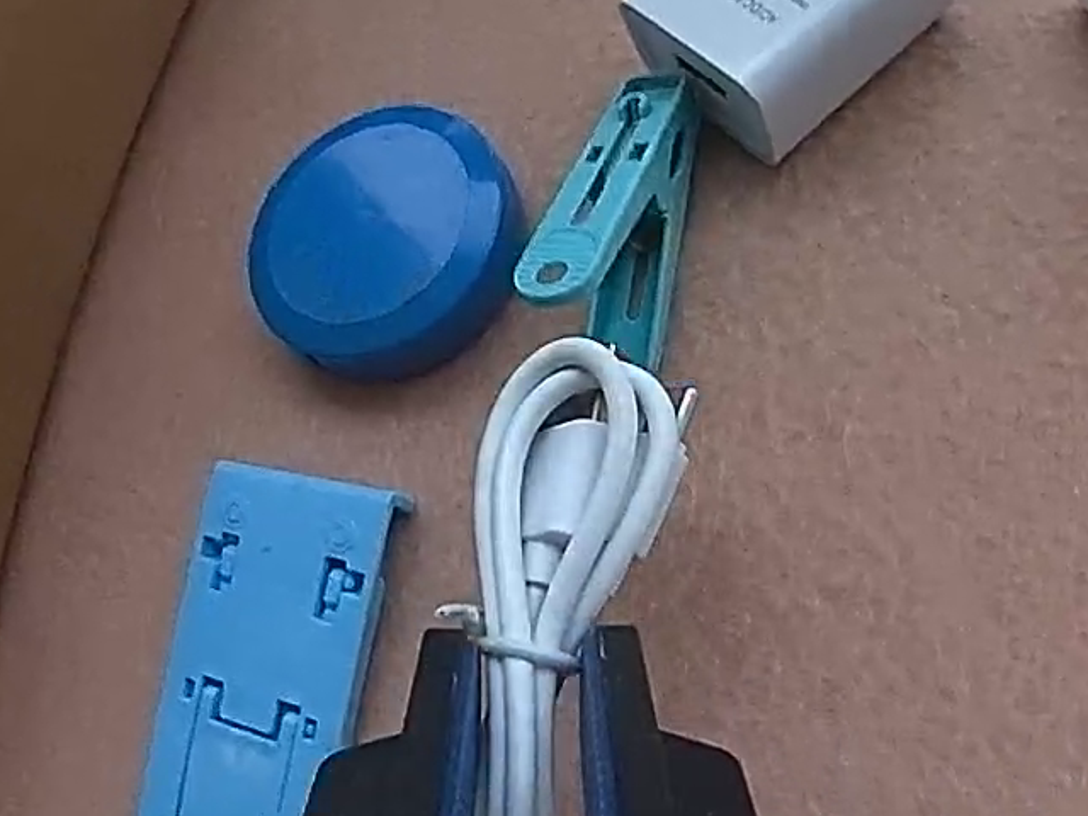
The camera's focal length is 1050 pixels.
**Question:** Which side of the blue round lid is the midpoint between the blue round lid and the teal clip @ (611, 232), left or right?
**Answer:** Right.

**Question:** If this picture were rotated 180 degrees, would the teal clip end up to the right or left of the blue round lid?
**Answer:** Left.

